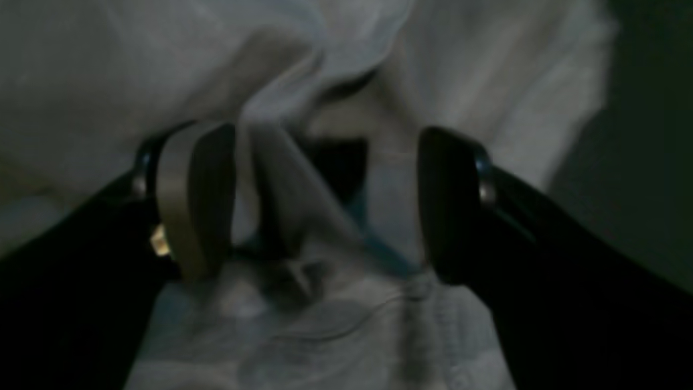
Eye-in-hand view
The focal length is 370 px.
Looking through the camera, the surface at column 402, row 188 is about 135 mm away.
The distance between the lens and the surface at column 426, row 22 is 121 mm.
The surface at column 386, row 149 has a depth from the camera of 131 mm.
In the real scene, the surface at column 666, row 215 and the surface at column 495, row 387 are separated by 98 mm, point to point.
Measured from the camera, the surface at column 495, row 387 sits behind the surface at column 15, row 114 by 55 mm.
The 3D distance between the surface at column 426, row 22 and the surface at column 15, row 114 comes to 132 mm.
Comparing how far the surface at column 666, row 215 and the surface at column 50, row 106 are from the camera, the farther is the surface at column 666, row 215.
